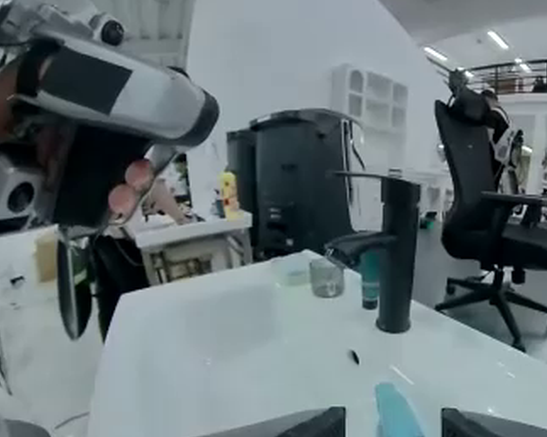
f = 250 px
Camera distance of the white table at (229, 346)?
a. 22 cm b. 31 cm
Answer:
b
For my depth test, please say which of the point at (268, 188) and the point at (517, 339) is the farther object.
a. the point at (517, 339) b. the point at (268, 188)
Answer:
b
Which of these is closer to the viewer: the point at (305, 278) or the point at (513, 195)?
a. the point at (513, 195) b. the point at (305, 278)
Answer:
b
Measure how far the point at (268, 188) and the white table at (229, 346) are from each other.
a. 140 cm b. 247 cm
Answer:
a
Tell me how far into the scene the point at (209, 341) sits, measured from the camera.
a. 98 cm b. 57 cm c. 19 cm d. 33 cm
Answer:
d
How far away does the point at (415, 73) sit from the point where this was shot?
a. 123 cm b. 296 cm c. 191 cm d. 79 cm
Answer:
b
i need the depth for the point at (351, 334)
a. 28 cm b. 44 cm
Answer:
a
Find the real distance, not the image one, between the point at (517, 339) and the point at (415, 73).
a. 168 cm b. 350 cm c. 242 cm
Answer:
b
